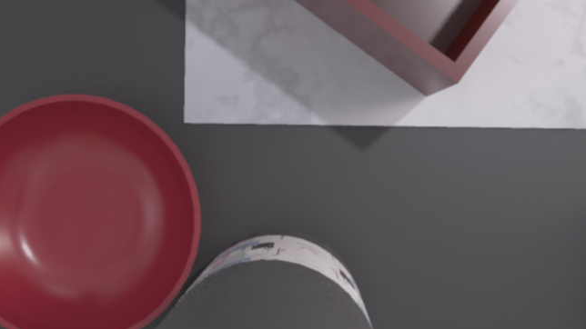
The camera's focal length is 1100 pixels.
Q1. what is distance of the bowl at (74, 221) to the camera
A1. 57.7cm.

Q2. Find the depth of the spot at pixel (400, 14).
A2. 57.2cm, roughly.

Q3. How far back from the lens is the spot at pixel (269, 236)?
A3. 53.1cm or so.

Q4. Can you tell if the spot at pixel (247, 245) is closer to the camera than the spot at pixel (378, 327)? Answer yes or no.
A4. yes

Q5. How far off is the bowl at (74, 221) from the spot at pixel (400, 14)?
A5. Around 20.3cm.

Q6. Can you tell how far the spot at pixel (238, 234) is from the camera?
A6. I'd say 58.0cm.

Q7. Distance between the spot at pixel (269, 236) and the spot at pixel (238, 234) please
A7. That's roughly 5.2cm.

